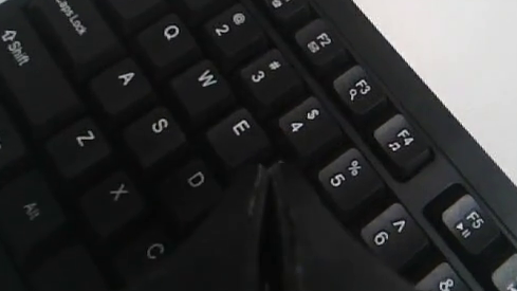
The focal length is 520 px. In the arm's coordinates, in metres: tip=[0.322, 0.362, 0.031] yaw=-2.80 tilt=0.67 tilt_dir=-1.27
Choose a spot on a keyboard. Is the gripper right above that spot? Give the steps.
Keyboard: at (96, 109)
Going straight down, the gripper lands at: (262, 232)
Offset right in the image ≈ -0.049 m
Offset up in the image ≈ 0.035 m
Image right, in the arm's axes = (cos(yaw), sin(yaw)) = (cos(-2.80), sin(-2.80)) = (-0.942, -0.335)
Image up, in the arm's axes = (-sin(yaw), cos(yaw)) = (0.335, -0.942)
Move = offset right × image right + offset up × image up = -0.049 × (-0.942, -0.335) + 0.035 × (0.335, -0.942) = (0.058, -0.017) m
Goal = tip + move = (0.322, 0.362) + (0.058, -0.017) = (0.380, 0.345) m
Distance to move = √(0.058² + (-0.017)²) = 0.060 m
Lined up (within 0.02 m)? 0.060 ≥ 0.02, so no
